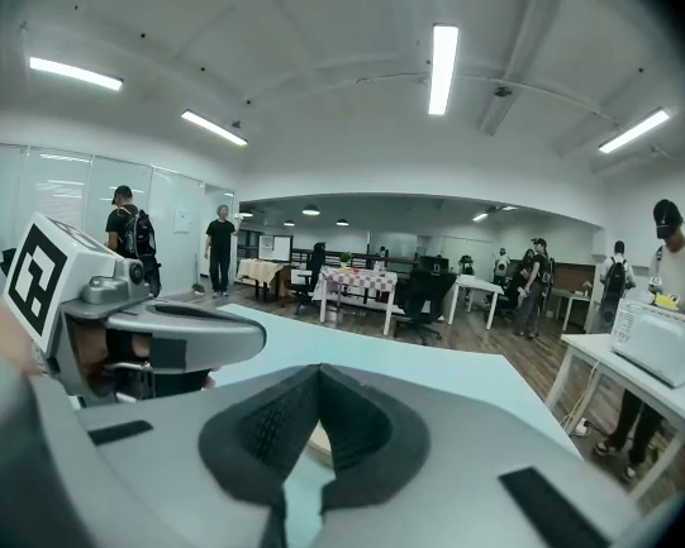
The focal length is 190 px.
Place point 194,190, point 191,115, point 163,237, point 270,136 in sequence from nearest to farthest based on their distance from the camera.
1. point 191,115
2. point 163,237
3. point 194,190
4. point 270,136

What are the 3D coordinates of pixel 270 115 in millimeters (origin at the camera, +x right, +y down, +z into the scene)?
(-1283, -3012, 2821)

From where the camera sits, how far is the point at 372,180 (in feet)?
10.423

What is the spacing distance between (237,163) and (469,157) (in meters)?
4.783

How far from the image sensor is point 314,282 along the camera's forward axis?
2944mm

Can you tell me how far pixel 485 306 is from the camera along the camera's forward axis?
13.024 ft

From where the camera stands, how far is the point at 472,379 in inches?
17.82

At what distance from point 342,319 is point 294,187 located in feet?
8.945

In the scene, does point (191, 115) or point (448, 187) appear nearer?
point (191, 115)

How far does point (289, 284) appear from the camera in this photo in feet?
9.878

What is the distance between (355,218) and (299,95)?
310.8cm

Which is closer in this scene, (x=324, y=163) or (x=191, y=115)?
(x=191, y=115)

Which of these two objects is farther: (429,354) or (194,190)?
(194,190)

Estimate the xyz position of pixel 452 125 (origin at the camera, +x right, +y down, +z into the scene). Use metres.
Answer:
(1.976, -2.533, 2.625)

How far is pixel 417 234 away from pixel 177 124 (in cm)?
593.2

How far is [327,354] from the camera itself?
0.533 m

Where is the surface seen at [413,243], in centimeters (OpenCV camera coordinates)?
(188.8, -79.9, 495.5)

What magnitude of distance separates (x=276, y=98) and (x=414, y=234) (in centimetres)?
437.3

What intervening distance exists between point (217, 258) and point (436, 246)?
5184 millimetres

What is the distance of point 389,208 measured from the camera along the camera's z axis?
472.7 centimetres

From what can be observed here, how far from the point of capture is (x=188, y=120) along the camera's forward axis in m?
2.314

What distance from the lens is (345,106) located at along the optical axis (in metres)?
2.690

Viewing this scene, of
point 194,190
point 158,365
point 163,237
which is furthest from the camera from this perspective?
point 194,190
